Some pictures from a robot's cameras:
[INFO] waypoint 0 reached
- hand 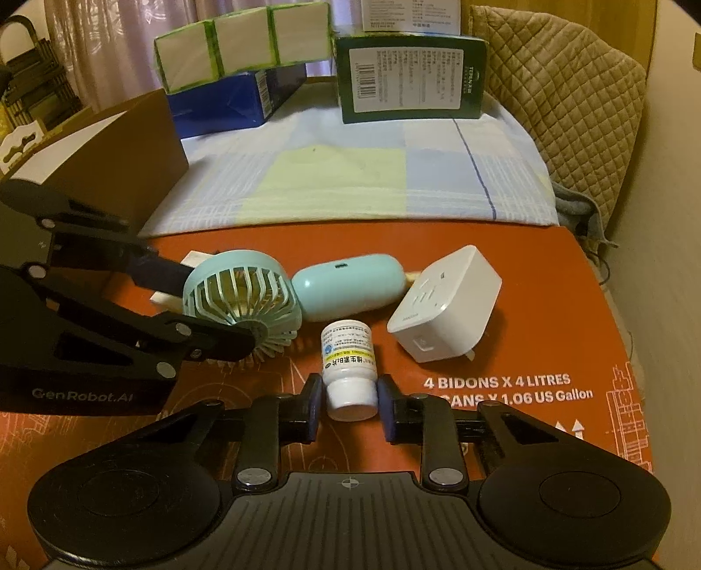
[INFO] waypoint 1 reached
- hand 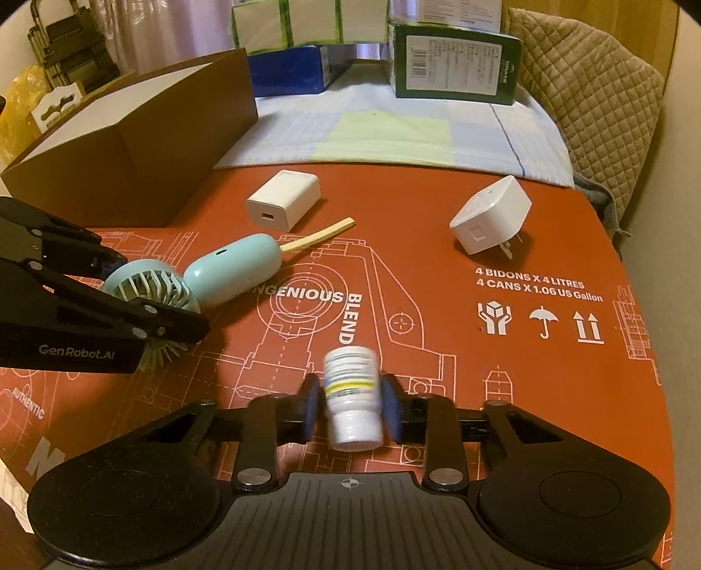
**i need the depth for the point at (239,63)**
Approx. 11.8 in

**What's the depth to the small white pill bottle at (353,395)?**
Approx. 4.7 in

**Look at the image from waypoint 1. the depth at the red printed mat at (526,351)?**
Approx. 6.6 in

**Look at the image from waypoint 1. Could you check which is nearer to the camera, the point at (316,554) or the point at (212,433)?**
The point at (316,554)

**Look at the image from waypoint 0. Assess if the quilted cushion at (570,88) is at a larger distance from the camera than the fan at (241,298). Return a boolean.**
True

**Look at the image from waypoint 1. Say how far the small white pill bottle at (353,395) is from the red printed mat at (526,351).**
Approx. 4.4 in

